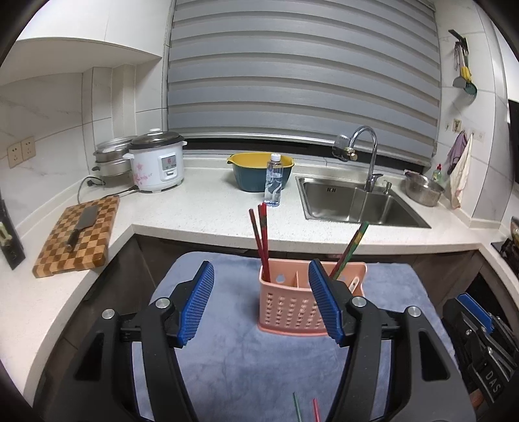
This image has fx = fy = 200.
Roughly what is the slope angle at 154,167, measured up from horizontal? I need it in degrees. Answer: 85°.
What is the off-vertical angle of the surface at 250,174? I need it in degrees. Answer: 16°.
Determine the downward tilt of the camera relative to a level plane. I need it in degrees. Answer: 28°.
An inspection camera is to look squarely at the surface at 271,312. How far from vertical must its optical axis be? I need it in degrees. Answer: 90°.
